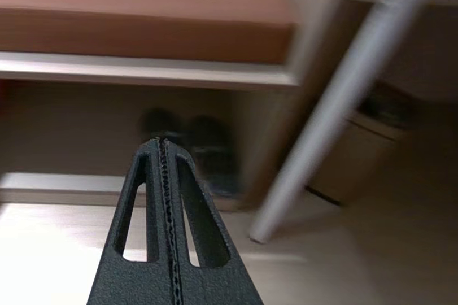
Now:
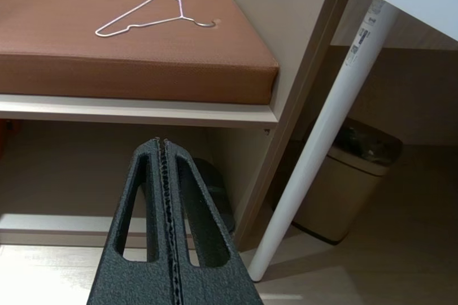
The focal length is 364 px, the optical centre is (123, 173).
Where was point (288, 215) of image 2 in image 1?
[295, 180]
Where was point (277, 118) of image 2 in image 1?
[290, 80]
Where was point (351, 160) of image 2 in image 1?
[365, 121]
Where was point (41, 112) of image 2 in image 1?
[41, 72]
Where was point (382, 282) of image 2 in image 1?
[385, 244]
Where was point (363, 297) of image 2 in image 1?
[365, 259]
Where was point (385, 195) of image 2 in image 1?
[397, 155]
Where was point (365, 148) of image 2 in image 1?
[379, 109]
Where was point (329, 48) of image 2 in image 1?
[350, 4]
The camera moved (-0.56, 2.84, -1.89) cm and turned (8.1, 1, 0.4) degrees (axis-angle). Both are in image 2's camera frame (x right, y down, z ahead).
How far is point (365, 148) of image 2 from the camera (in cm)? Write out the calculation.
Same point in image 1: (379, 109)
Lens distortion: small
Corrected for the turn = (379, 109) rotated by (-8.1, -1, -0.4) degrees = (366, 160)
Disparity in y = 160 - 148 = 12 px
Pixels from centre = 160 - 173 = -13 px
Depth = (focal length · move down - pixels from centre · move ahead) / disparity = (364 · 2.84 - (-13) · (-1.89)) / 12 = (1033.76 - 24.57) / 12 = 1009.19 / 12 = 84.1 cm
